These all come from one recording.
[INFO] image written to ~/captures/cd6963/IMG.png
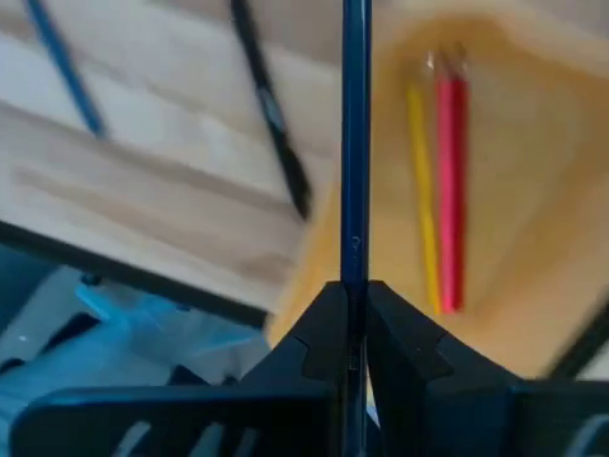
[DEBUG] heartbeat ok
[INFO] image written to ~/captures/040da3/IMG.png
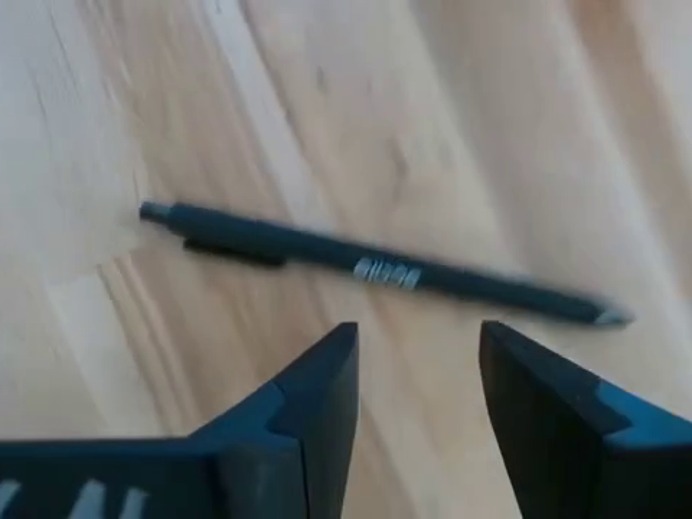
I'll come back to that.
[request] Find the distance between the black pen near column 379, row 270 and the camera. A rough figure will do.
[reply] 6 inches
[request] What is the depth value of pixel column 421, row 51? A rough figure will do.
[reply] 5 inches
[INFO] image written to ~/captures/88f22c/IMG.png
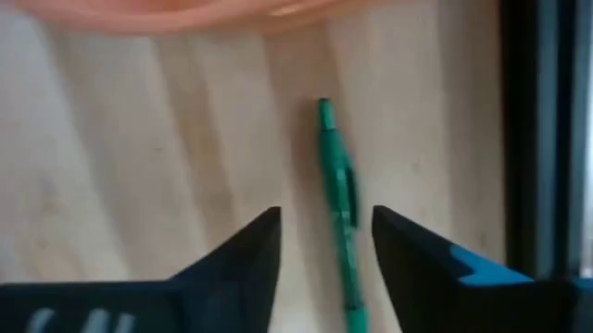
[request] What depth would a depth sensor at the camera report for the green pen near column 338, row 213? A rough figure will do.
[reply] 5 inches
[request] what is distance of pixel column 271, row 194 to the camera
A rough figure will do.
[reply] 6 inches
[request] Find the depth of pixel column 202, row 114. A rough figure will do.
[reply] 5 inches
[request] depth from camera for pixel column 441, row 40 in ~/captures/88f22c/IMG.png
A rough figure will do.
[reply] 5 inches
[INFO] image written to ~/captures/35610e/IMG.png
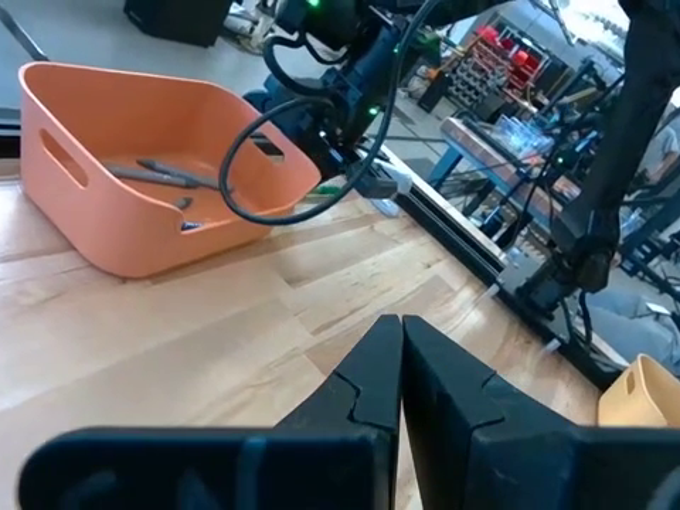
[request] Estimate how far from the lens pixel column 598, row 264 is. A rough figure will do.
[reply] 22 inches
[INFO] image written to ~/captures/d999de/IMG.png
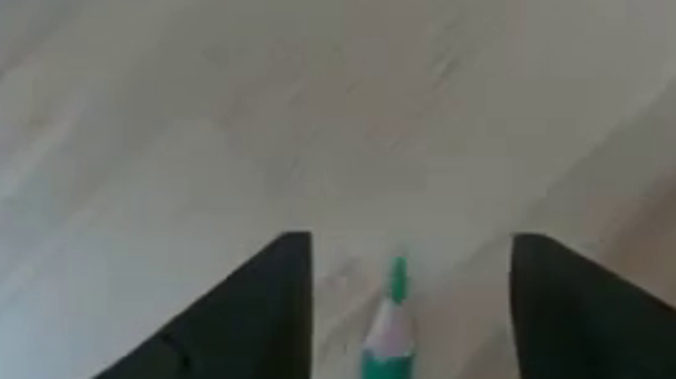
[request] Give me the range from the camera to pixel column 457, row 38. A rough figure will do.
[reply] 4 inches
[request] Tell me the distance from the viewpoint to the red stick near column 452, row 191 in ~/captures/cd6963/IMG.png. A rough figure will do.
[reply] 10 inches
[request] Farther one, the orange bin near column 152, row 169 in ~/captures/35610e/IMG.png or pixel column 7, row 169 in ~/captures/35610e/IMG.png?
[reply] The orange bin near column 152, row 169 in ~/captures/35610e/IMG.png
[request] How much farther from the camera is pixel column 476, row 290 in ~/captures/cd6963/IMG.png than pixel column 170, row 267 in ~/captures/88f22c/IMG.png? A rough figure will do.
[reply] 5 inches
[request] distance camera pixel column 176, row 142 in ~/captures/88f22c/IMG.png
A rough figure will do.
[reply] 5 inches
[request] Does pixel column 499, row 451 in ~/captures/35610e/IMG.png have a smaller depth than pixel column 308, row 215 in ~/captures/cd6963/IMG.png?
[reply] Yes
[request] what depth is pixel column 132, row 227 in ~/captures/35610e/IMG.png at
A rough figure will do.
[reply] 11 inches
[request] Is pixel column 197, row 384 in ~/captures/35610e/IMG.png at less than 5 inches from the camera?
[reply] No
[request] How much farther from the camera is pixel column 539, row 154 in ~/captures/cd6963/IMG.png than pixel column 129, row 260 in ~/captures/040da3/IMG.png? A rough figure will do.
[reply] 4 inches
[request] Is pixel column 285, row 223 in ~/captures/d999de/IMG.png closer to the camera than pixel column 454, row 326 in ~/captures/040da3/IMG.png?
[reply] Yes
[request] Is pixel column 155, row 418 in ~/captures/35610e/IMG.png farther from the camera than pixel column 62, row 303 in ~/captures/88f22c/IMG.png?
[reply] Yes
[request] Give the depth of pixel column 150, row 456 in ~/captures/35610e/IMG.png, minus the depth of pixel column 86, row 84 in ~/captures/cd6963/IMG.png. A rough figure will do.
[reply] -9 inches
